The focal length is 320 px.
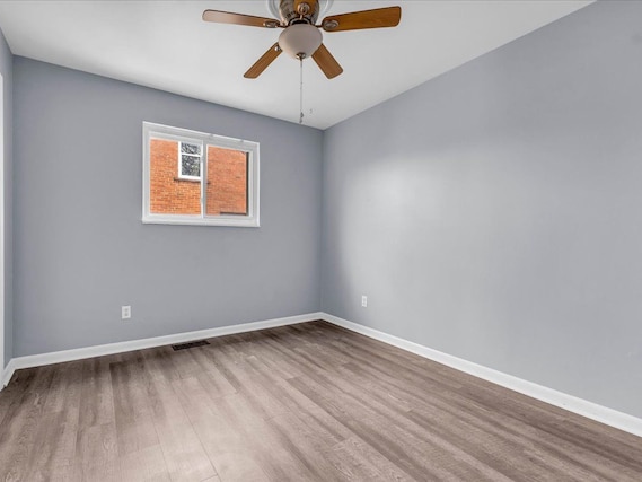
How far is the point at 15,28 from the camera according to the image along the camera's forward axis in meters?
2.31

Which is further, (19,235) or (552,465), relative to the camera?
(19,235)

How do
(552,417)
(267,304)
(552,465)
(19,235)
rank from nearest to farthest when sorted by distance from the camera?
1. (552,465)
2. (552,417)
3. (19,235)
4. (267,304)

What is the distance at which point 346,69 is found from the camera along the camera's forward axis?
9.45 feet

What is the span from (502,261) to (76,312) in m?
3.74

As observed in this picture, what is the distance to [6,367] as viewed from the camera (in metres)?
2.47

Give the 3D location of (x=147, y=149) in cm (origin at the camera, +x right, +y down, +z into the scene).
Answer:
(-179, -94, 323)

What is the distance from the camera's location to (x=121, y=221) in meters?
3.08

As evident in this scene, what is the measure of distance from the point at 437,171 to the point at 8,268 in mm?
3731

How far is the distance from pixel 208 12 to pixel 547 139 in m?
2.36

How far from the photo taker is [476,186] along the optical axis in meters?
2.72

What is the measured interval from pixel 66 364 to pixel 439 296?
11.3ft

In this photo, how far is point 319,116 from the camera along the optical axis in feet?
13.3

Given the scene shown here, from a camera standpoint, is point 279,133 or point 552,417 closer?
point 552,417

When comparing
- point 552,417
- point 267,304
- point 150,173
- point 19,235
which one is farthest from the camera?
point 267,304

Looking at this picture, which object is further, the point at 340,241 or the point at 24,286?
the point at 340,241

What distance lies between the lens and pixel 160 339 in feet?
10.8

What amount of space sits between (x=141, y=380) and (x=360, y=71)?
3241 mm

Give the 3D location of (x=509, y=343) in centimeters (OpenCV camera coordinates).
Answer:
(146, 80, 248)

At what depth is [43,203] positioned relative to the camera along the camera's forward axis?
2755mm

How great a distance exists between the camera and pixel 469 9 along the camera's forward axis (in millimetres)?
2115

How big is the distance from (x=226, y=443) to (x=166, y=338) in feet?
6.29

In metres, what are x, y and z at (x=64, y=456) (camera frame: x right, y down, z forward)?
(-1.32, 1.11, 1.61)
